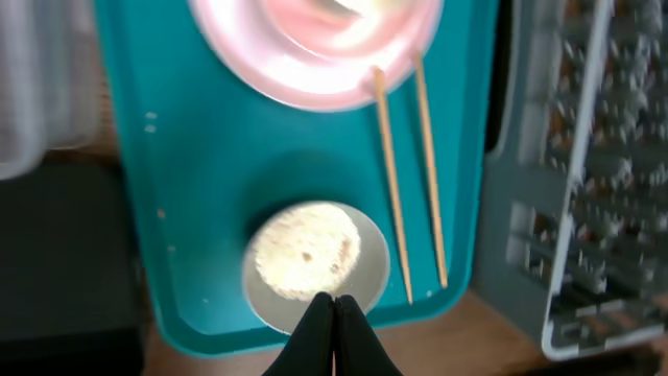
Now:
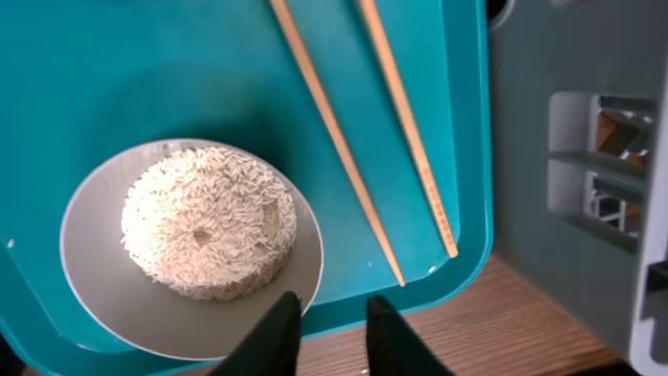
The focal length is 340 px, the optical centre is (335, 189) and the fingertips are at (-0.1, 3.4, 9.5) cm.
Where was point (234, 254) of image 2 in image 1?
[320, 271]
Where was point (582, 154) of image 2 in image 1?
[526, 235]
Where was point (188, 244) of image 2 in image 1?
[297, 261]
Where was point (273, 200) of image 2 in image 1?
[350, 239]
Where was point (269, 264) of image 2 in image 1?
[338, 280]
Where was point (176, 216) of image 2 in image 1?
[294, 243]
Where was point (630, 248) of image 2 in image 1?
[544, 286]
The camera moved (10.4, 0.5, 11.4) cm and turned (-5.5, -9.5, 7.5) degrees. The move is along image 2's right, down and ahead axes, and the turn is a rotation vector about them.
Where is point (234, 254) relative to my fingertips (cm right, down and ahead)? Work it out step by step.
In image 1: (320, 271)
Lens distortion: small
With the camera's turn undone = (320, 271) rotated by (5.5, 9.5, -7.5) degrees = (385, 235)
Parallax in x = 385 - 234 = 151 px
Pixels from centre = 385 - 335 = 50 px
Depth = (focal length * move right - pixels from centre * move ahead) / parallax = (340 * 10.4 - 50 * 11.4) / 151 = (3536 - 570) / 151 = 2966 / 151 = 19.6 cm
Right of the camera = (x - centre x) * depth / focal length = (234 - 335) * 19.6 / 340 = -5.8 cm
Down from the camera = (y - centre y) * depth / focal length = (254 - 189) * 19.6 / 340 = 3.7 cm
From the fingertips = (right, down, depth) - fingertips = (-5.8, 3.7, 19.6) - (-0.1, 3.4, 9.5) = (-5.7, 0.3, 10.1) cm
Is that point where the fingertips would close? no
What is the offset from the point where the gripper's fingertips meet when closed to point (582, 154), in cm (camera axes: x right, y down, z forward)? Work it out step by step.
In image 1: (526, 235)
Lens distortion: small
With the camera's turn undone = (526, 235) rotated by (5.5, 9.5, -7.5) degrees = (610, 174)
Parallax in x = 610 - 582 = 28 px
Pixels from centre = 610 - 335 = 275 px
Depth = (focal length * move right - pixels from centre * move ahead) / parallax = (340 * 10.4 - 275 * 11.4) / 28 = (3536 - 3135) / 28 = 401 / 28 = 14.3 cm
Right of the camera = (x - centre x) * depth / focal length = (582 - 335) * 14.3 / 340 = 10.4 cm
Down from the camera = (y - centre y) * depth / focal length = (154 - 189) * 14.3 / 340 = -1.5 cm
From the fingertips = (right, down, depth) - fingertips = (10.4, -1.5, 14.3) - (-0.1, 3.4, 9.5) = (10.5, -4.9, 4.8) cm
Is that point where the fingertips would close? no
